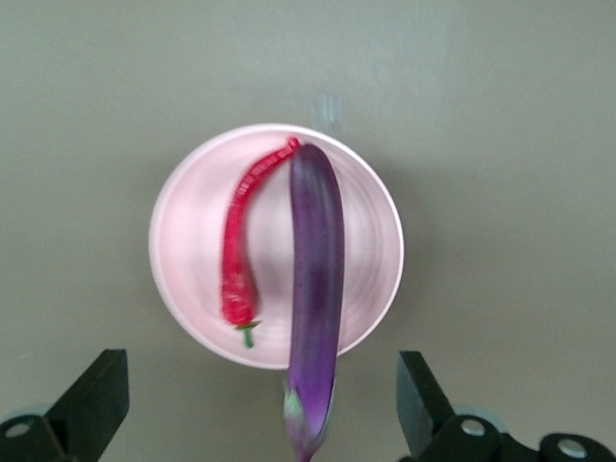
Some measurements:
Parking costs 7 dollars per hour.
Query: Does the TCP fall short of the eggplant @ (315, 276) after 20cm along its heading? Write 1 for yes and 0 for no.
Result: 0
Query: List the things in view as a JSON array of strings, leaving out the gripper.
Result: ["red chili pepper", "eggplant", "pink plate"]
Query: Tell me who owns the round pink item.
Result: I can't tell who owns it from the photo.
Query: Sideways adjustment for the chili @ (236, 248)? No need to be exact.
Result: 4cm left.
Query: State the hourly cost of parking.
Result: Parking costs 7 dollars per hour.
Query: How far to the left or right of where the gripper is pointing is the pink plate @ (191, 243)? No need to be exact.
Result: 7cm left.
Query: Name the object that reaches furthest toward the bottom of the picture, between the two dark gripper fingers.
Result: It is a purple eggplant.
